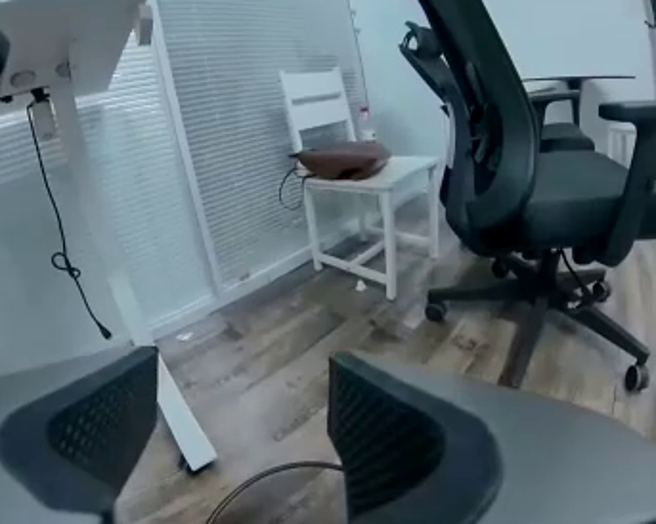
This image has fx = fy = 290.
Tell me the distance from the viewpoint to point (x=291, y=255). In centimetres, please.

around 135 cm

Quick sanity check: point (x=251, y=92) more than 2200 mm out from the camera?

no

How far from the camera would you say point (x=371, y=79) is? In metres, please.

around 1.48 m

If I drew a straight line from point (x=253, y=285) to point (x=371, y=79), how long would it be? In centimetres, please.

around 130 cm

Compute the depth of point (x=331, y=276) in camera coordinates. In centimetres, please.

around 127 cm

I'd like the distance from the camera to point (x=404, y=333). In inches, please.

around 37 in

